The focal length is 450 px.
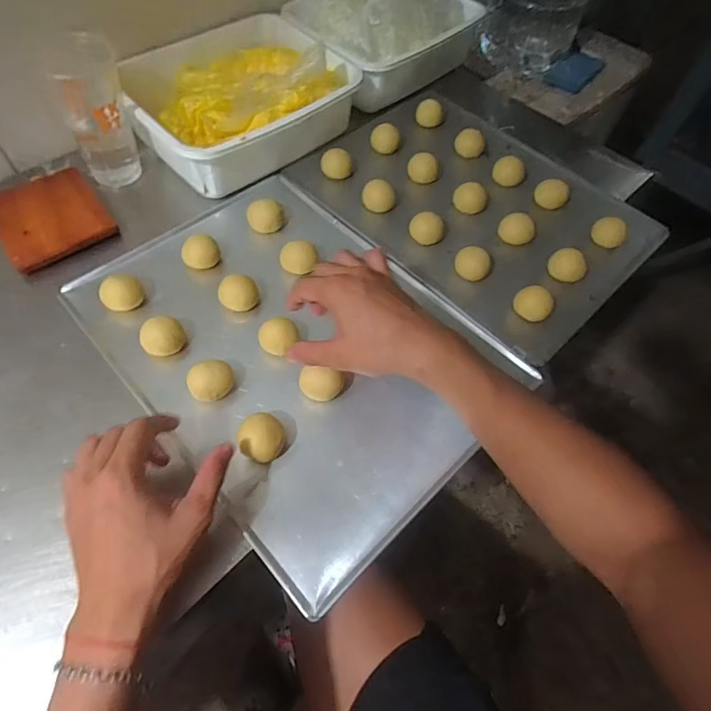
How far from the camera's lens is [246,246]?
0.58 metres

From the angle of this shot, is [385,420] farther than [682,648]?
Yes

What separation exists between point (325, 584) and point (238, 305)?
0.999 ft

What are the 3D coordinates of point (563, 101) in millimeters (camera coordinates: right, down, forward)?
(421, -514, 916)

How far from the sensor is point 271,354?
48.6 cm

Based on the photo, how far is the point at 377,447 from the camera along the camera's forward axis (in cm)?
43.9

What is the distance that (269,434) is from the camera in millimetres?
416

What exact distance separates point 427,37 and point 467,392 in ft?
2.14

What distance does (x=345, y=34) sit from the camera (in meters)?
0.68

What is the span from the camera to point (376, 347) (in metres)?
0.37

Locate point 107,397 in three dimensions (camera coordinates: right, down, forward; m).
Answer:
(-0.248, 0.042, 0.452)

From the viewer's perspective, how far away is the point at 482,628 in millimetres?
1097

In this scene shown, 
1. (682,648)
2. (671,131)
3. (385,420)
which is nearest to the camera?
(682,648)

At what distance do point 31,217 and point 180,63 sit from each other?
0.31m

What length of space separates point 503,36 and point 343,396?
3.058ft

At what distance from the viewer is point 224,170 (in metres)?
0.57

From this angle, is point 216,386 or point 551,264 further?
point 551,264

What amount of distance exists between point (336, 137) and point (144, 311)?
403 millimetres

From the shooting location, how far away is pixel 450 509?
3.894 ft

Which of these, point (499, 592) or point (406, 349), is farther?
point (499, 592)

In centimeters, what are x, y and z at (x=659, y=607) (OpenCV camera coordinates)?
(20.2, 16.8, 30.1)

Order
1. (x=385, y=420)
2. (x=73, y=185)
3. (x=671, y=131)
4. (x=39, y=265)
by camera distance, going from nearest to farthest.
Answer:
(x=385, y=420) → (x=39, y=265) → (x=73, y=185) → (x=671, y=131)

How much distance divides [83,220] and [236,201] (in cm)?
19.0
